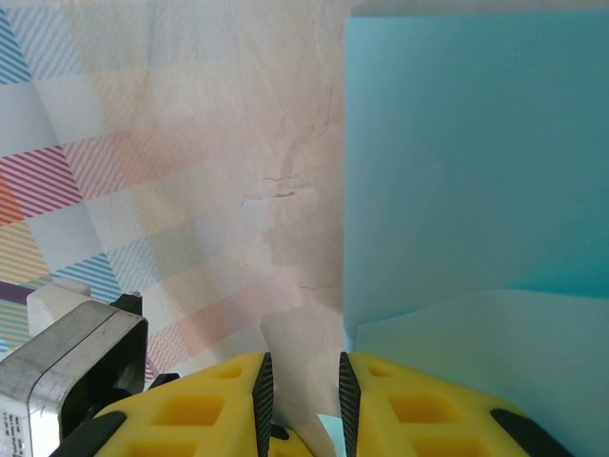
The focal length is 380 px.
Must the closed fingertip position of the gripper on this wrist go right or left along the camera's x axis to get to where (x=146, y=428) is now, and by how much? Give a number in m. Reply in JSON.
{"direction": "left", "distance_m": 0.026}

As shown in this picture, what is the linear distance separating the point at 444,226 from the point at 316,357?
7.2 centimetres

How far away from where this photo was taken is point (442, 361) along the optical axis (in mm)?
72

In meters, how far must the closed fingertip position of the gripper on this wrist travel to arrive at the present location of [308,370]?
0.035

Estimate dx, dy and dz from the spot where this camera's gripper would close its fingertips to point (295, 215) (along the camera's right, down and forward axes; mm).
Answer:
(-3, -39, 3)

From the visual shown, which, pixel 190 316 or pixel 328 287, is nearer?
pixel 328 287

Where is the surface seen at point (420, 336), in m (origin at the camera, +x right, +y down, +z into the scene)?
(0.024, 0.021, 0.075)

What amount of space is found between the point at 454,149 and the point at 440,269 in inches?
0.85

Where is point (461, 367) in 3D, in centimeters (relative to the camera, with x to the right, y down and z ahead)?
(3.0, 2.6, 6.9)

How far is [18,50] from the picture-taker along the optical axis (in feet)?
1.572

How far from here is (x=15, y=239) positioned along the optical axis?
1.697ft

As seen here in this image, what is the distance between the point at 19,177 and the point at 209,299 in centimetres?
47.6

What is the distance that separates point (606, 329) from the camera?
0.047 meters

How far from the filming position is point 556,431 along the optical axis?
5.8 centimetres

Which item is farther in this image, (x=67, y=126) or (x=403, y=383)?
(x=67, y=126)

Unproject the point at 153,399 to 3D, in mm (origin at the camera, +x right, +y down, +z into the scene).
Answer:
(-26, 30, 67)

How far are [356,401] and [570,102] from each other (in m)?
0.060

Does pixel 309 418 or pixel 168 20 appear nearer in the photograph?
pixel 168 20

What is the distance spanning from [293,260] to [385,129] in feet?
0.170

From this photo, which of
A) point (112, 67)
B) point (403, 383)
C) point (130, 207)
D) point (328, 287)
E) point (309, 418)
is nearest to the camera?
point (403, 383)

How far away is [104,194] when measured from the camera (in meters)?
0.347

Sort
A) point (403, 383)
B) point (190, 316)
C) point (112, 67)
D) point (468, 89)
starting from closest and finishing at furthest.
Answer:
point (468, 89) < point (403, 383) < point (112, 67) < point (190, 316)

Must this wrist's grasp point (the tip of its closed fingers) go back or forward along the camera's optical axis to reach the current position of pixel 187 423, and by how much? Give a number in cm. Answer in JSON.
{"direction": "back", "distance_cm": 2.2}

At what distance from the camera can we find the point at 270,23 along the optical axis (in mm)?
76

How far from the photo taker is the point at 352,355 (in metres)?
0.084

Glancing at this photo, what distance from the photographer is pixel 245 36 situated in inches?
3.32

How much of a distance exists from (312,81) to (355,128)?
13 mm
